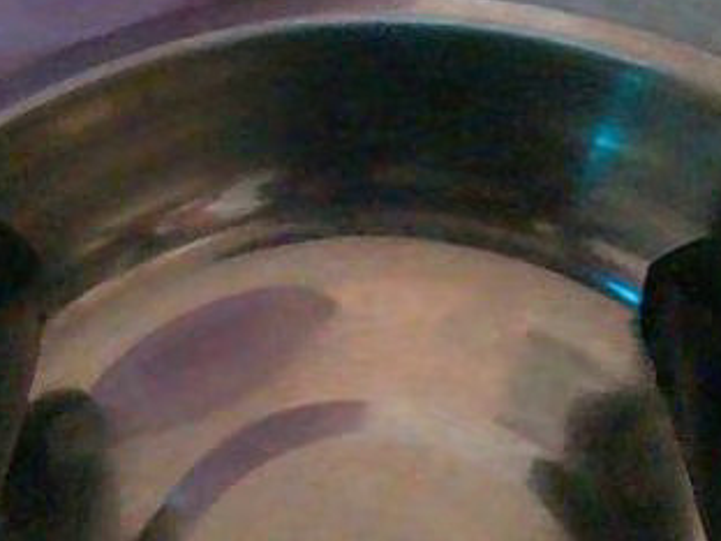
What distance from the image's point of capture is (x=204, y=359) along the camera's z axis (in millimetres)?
117

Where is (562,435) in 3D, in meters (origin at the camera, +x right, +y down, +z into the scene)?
(0.023, 0.019, 0.113)

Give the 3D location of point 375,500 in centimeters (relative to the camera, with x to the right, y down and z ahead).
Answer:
(0.1, 2.6, 10.9)

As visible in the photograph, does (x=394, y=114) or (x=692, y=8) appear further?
(x=692, y=8)

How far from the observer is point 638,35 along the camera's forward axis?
10.9cm

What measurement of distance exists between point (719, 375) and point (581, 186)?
37 mm

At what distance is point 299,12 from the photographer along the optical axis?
11.0cm

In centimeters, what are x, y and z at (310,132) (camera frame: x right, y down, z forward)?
(-0.6, -1.7, 11.7)

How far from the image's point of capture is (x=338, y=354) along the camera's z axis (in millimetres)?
118

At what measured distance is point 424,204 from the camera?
0.404 feet

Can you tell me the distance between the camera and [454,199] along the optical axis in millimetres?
122

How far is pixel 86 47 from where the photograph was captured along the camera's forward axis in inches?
4.34

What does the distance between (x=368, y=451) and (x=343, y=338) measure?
0.048 feet

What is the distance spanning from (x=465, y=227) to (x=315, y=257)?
0.065 ft

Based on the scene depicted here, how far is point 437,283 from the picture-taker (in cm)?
12.2

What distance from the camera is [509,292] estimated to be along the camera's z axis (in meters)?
0.121

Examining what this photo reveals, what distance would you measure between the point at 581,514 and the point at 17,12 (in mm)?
87

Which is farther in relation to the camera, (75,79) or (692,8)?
(692,8)

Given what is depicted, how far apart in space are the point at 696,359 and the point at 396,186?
4.6 centimetres

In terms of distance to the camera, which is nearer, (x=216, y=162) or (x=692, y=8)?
(x=216, y=162)
